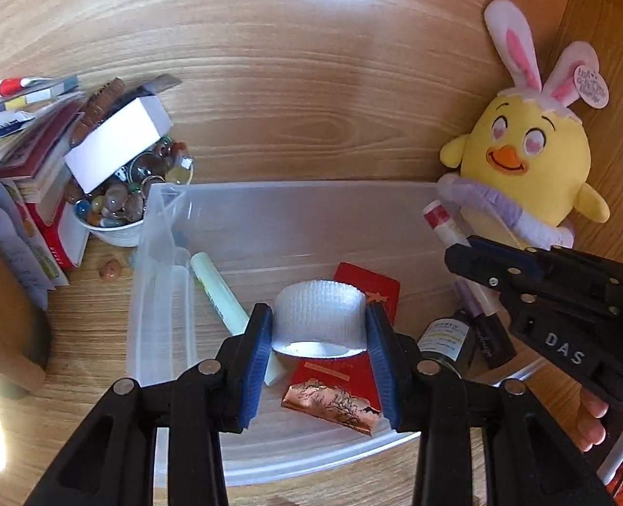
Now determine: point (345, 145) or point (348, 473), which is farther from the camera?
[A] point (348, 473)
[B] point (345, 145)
[B]
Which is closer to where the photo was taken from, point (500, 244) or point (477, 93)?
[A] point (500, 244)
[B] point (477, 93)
[A]
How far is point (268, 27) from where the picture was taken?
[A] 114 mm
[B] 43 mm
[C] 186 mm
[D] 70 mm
[C]
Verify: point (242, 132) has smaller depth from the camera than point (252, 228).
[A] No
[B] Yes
[A]
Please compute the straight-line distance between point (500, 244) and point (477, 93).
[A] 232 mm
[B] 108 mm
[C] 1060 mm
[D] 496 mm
[A]
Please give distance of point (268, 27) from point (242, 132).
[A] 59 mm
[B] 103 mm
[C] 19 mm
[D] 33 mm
[B]
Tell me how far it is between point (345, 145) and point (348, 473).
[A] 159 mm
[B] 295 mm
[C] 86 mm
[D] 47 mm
[B]
